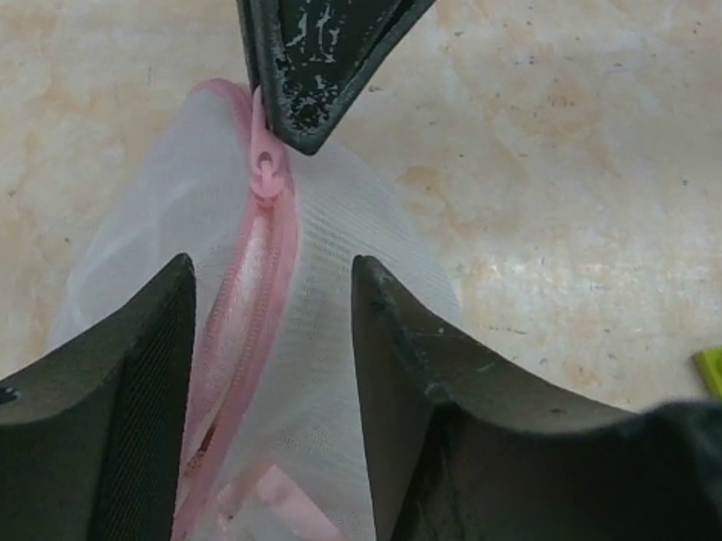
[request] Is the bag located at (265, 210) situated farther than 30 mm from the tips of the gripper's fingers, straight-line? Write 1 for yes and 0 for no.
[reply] 0
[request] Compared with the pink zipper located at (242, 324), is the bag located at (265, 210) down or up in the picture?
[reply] up
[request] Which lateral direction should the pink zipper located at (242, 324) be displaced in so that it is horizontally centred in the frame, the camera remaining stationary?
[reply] right
